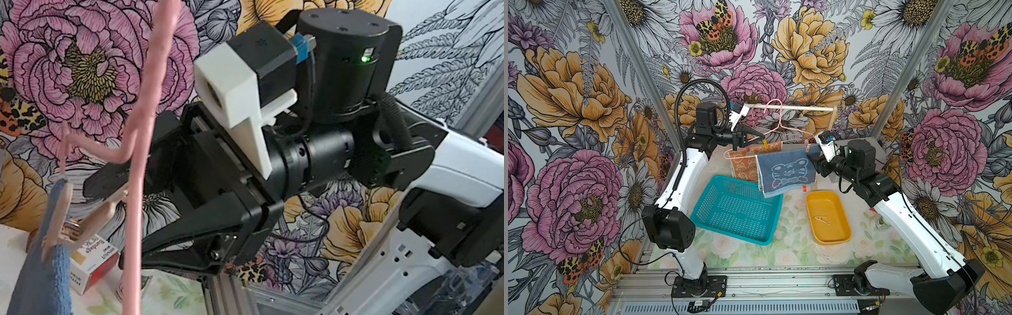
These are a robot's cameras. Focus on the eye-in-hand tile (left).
Report the depth value at the spot at pixel (478, 228). No need to be exact.
561 millimetres.
Quick sanity check: the spot at pixel (1, 227) more than 1000 millimetres out from the camera?
No.
Please verify whether the lens is less than 200 millimetres from the spot at pixel (293, 128).
No.
In the actual world, the spot at pixel (293, 128) is how far from the spot at pixel (112, 40)? No need to be exact.
466 millimetres.
Report the point-to-point distance between the spot at pixel (1, 227) and the spot at pixel (478, 228). No need to be exact.
714 millimetres.
distance from camera to the spot at pixel (331, 200)? No need to be exact.
921 millimetres.
